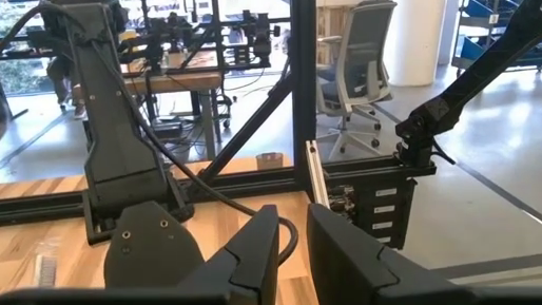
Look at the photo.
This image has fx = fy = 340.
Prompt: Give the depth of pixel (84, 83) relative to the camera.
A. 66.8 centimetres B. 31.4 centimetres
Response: B

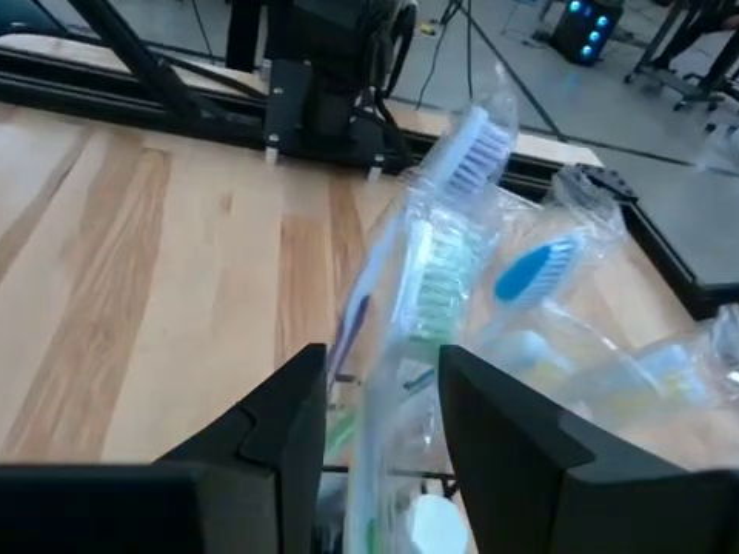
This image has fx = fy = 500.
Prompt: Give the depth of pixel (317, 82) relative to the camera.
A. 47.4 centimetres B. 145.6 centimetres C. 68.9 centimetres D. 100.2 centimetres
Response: A

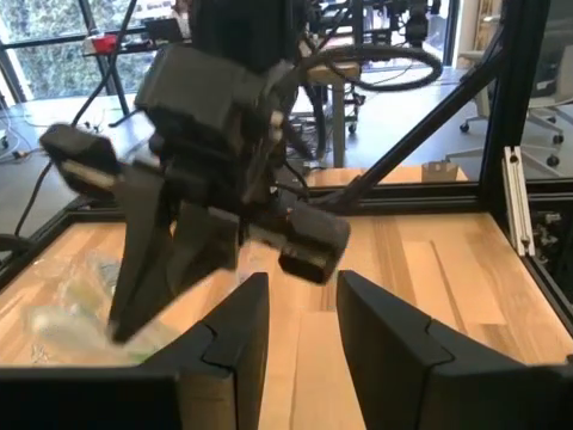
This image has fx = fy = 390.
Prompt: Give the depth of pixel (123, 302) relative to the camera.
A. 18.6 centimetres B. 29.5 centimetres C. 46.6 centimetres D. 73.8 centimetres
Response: A

